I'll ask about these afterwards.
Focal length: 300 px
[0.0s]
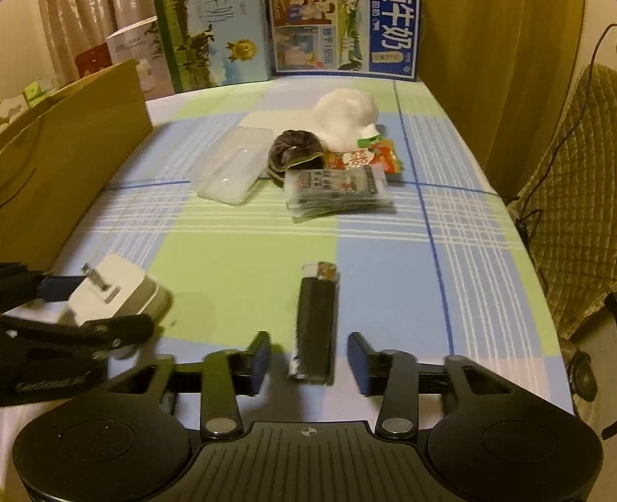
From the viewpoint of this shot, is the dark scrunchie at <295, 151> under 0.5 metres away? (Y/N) Y
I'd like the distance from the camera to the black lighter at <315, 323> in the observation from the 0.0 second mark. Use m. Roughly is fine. 0.17 metres
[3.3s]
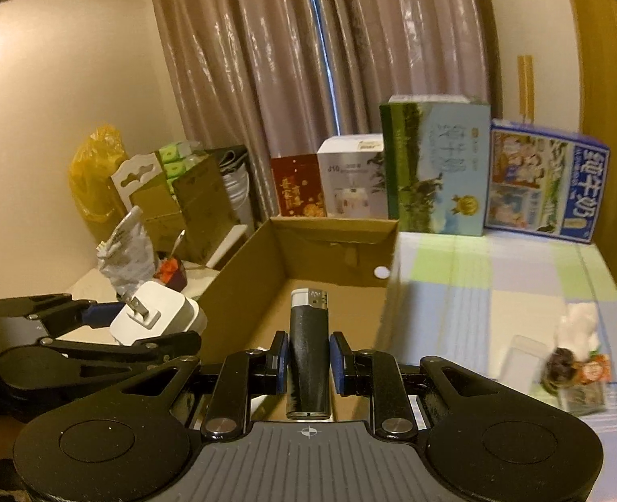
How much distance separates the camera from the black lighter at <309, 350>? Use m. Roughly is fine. 0.13 metres
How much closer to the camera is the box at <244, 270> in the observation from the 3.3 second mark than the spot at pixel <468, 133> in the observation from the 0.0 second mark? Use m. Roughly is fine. 0.23 metres
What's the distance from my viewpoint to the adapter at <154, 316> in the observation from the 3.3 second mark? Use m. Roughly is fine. 0.18 metres
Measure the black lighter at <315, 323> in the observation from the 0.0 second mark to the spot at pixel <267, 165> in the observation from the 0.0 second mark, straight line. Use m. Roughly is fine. 0.19 metres
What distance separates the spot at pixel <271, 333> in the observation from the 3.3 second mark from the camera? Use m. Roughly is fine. 0.45 metres
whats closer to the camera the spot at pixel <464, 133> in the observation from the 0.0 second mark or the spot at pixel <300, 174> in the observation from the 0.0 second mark the spot at pixel <300, 174> in the observation from the 0.0 second mark
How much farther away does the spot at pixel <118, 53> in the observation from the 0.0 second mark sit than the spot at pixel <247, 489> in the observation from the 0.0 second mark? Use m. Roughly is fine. 0.40 metres
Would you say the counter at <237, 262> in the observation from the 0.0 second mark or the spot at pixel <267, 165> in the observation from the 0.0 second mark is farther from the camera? the spot at pixel <267, 165> in the observation from the 0.0 second mark
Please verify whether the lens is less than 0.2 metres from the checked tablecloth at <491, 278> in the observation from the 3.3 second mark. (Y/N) N
